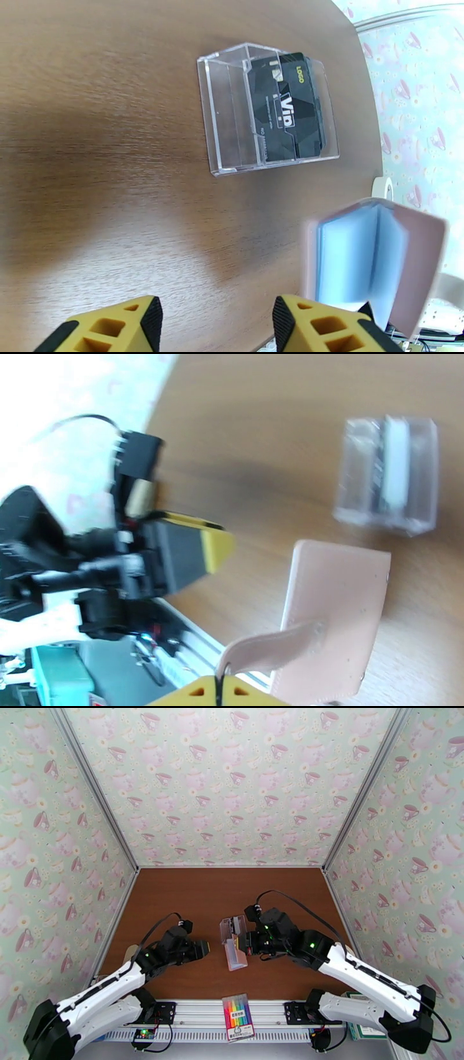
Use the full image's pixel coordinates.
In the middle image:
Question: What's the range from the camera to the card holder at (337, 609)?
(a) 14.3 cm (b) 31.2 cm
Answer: a

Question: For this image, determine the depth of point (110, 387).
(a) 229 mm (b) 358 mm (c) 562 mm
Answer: c

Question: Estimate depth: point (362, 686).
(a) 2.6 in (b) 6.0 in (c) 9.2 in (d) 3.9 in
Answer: c

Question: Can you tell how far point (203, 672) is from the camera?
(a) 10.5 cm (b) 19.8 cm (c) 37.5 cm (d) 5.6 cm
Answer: c

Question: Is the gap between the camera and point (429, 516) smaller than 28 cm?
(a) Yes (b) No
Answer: a

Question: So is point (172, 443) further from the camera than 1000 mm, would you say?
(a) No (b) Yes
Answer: a

